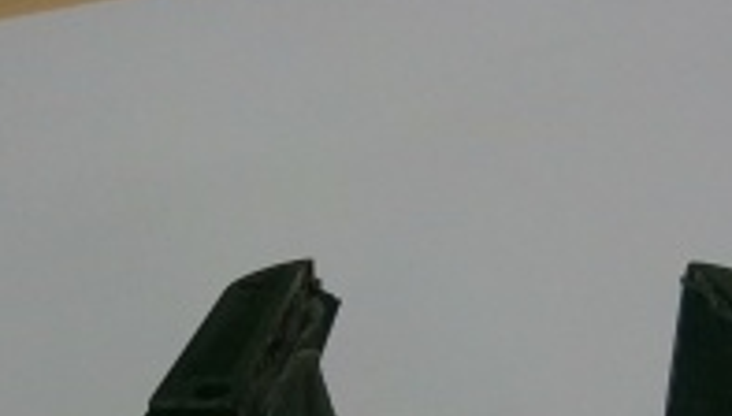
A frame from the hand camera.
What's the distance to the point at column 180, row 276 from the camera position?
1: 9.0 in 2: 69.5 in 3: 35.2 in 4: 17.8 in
1

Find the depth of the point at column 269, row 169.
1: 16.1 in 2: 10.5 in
2

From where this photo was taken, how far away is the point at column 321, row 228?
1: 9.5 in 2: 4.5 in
1

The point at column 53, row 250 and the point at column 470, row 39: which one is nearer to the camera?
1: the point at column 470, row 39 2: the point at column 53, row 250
2

